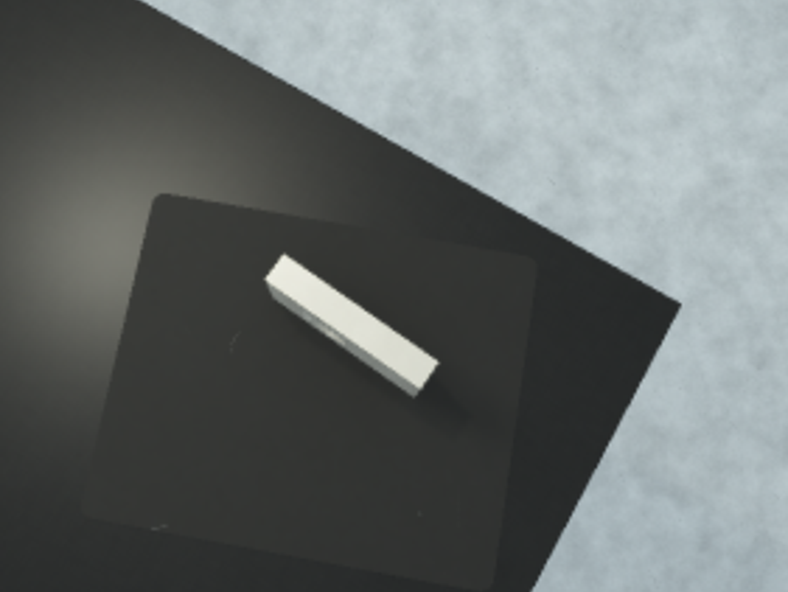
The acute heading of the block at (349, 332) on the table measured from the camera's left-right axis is 35 degrees.
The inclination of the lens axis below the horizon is 80 degrees.
